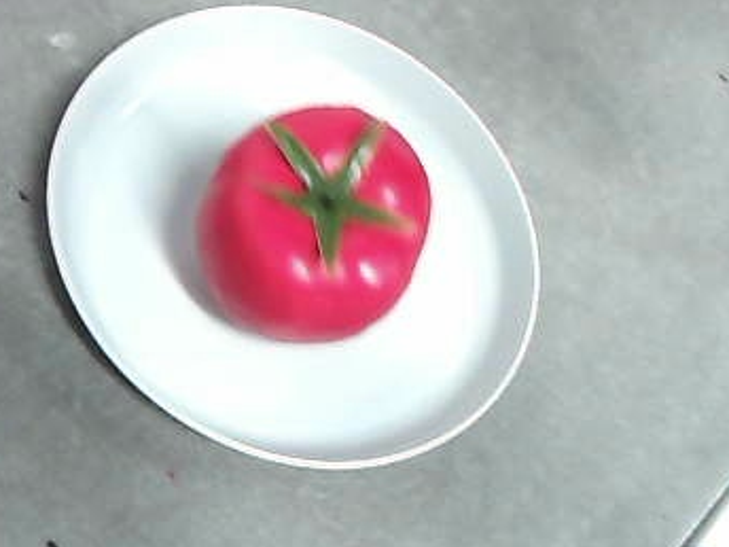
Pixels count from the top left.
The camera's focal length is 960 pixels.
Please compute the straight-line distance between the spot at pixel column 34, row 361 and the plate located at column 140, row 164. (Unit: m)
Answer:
0.085 meters
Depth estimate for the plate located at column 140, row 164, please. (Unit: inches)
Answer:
14.0 inches
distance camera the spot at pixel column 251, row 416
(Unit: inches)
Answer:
12.9 inches
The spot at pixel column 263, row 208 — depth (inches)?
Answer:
12.1 inches
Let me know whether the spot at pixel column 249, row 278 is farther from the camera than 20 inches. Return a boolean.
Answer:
false
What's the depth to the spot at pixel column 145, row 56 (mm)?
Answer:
366 millimeters
